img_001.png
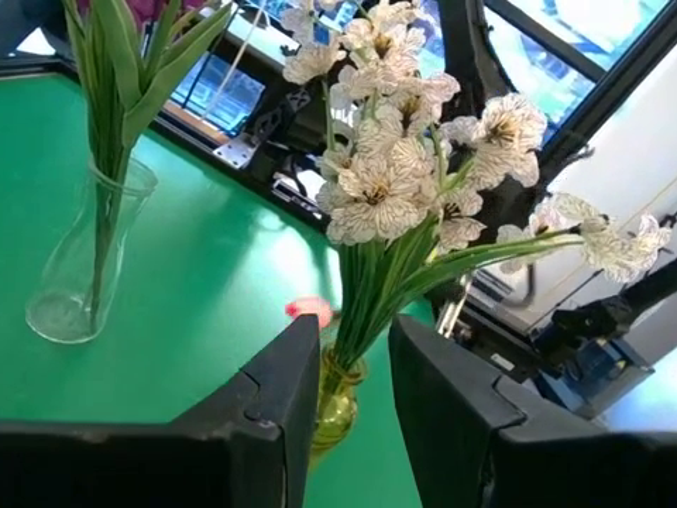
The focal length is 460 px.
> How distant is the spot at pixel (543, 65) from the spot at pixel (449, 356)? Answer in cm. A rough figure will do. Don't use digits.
four hundred six centimetres
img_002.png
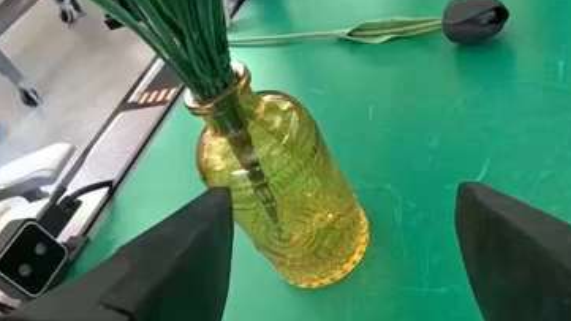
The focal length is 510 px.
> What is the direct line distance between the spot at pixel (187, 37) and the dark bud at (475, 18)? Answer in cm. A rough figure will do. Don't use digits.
twenty-four centimetres
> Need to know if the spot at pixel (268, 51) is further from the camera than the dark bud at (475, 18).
yes
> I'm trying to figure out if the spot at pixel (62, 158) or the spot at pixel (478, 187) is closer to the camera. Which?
the spot at pixel (478, 187)
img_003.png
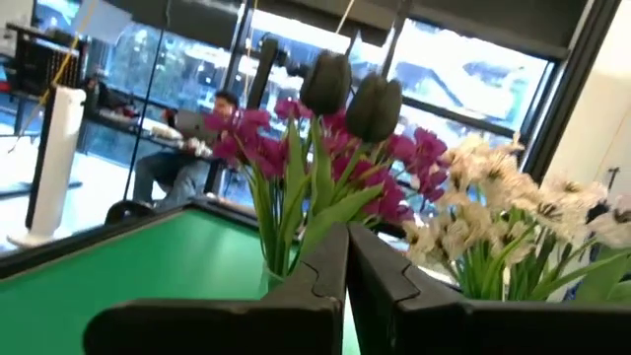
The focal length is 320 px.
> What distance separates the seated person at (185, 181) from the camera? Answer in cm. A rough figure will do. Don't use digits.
two hundred fifty-eight centimetres
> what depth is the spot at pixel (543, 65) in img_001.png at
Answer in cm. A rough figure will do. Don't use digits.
three hundred fifty-seven centimetres
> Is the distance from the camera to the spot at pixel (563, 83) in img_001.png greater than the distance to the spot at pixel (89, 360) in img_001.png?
yes
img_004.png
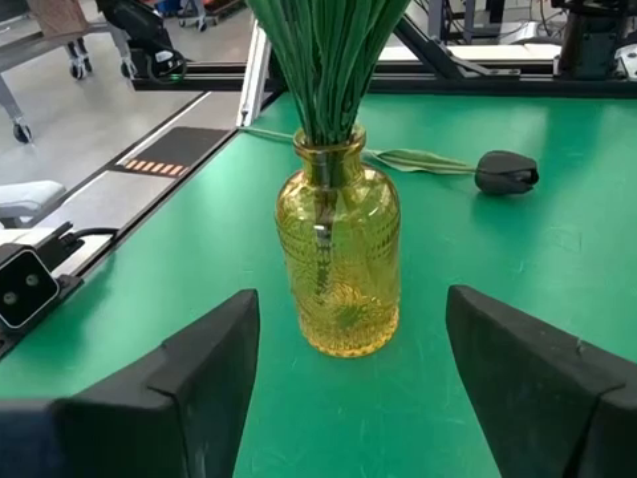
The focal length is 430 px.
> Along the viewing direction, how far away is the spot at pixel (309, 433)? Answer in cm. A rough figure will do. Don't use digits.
twenty-three centimetres
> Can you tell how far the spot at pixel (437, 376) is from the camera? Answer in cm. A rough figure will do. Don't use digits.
twenty-four centimetres
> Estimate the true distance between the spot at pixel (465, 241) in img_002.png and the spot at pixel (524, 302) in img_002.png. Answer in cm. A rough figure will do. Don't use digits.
two centimetres
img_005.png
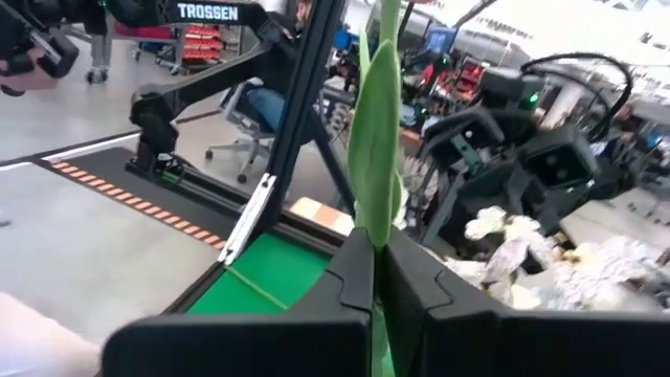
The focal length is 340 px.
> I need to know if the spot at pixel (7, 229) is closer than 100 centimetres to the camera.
no
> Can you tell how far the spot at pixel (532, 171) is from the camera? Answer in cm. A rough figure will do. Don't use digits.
thirty centimetres
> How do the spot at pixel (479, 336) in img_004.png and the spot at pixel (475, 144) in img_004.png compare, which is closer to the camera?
the spot at pixel (479, 336) in img_004.png
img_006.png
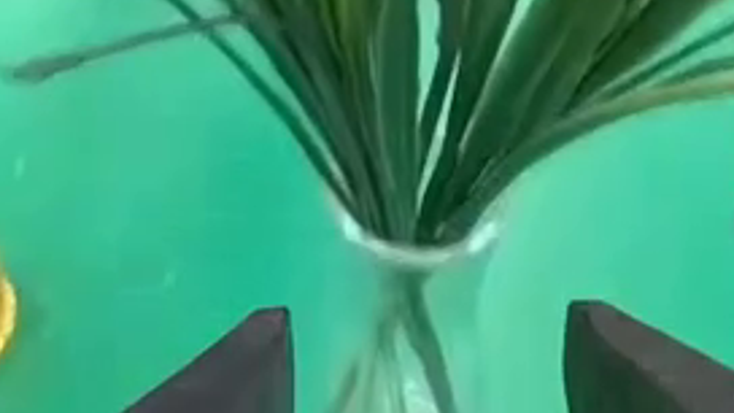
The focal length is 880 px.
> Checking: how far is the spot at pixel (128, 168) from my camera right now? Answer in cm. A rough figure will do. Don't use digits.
forty-two centimetres
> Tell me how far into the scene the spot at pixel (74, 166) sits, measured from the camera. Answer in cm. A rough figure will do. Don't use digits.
forty-two centimetres
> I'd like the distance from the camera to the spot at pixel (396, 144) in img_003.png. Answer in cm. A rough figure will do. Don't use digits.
twenty-six centimetres
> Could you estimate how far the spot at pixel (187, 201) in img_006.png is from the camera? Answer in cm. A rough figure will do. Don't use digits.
forty-one centimetres
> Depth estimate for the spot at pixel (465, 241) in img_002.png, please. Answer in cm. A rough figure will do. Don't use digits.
ten centimetres
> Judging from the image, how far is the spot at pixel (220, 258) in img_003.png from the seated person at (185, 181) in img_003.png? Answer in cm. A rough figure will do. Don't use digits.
two hundred fifteen centimetres
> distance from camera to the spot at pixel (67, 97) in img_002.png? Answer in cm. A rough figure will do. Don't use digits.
two hundred ninety-eight centimetres
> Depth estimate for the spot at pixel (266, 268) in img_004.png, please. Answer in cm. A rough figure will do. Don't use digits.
thirty-three centimetres
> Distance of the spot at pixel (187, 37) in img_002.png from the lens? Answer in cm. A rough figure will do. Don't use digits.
nineteen centimetres
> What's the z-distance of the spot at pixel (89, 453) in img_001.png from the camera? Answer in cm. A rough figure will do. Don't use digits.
three centimetres
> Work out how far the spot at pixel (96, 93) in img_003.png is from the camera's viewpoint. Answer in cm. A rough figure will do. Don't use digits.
two hundred nineteen centimetres
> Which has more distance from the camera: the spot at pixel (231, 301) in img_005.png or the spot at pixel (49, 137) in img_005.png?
the spot at pixel (49, 137) in img_005.png
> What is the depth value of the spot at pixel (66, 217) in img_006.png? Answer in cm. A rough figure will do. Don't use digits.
forty centimetres
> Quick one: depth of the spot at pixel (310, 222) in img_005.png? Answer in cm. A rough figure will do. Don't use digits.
sixty centimetres
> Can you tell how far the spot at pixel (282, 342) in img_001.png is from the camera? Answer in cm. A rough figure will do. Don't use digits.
nine centimetres
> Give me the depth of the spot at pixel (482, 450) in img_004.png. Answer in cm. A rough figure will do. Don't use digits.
twenty-one centimetres
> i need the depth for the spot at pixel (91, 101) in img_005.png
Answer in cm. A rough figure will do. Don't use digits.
two hundred seventy-six centimetres
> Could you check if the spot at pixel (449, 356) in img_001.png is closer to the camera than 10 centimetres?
yes
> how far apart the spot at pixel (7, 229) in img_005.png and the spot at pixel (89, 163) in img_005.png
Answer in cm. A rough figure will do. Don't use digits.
sixty-seven centimetres
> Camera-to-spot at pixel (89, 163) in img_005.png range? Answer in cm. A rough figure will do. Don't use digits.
one hundred ninety-nine centimetres
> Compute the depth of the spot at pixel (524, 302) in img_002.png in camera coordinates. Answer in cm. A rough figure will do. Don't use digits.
eight centimetres
